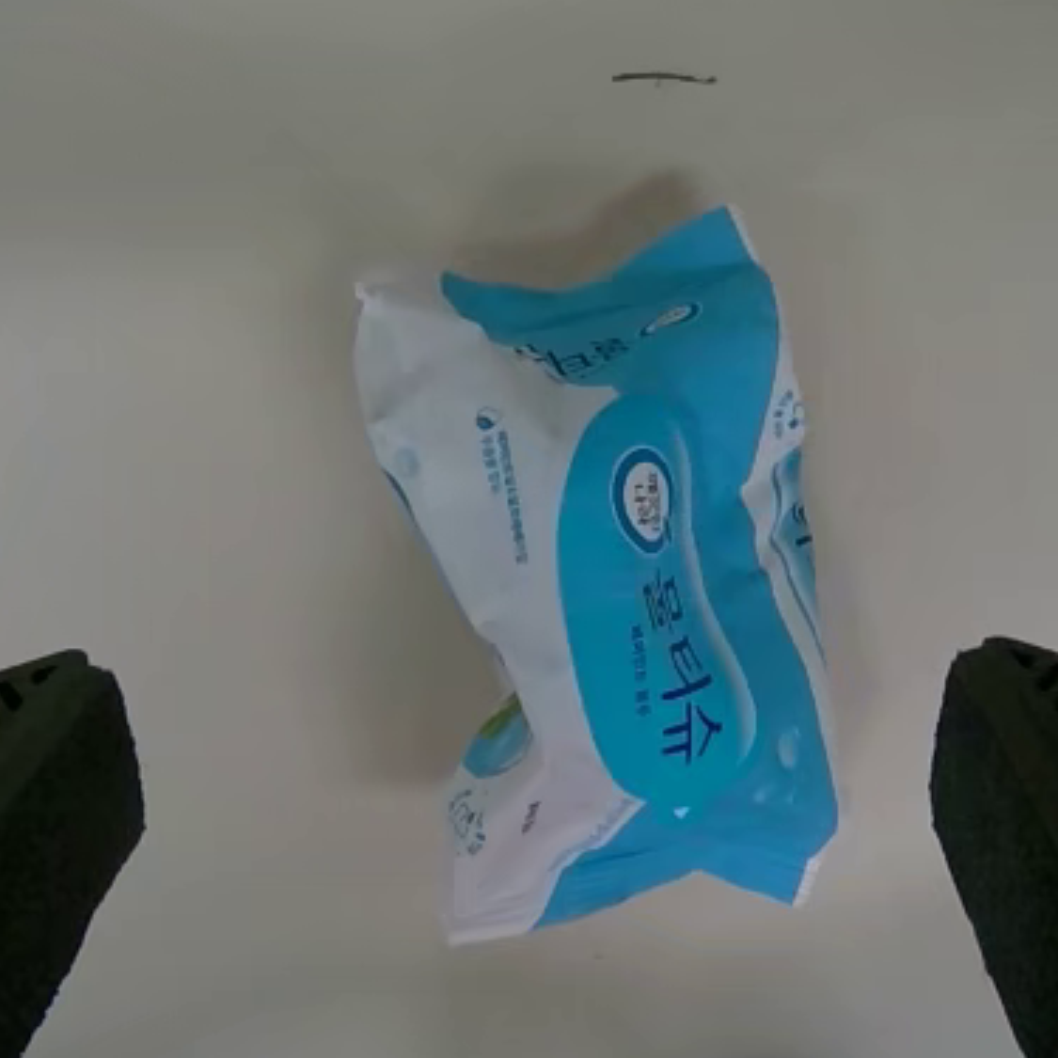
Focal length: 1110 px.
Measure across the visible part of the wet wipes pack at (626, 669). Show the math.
Physical size ≈ 12.8 cm
Edge pixels: (563, 290), (662, 883)
Size in pixels = √((662 − 563)² + (883 − 290)²) = 601 px
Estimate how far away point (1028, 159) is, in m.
0.245
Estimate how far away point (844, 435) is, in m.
0.254
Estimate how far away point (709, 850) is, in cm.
23.6
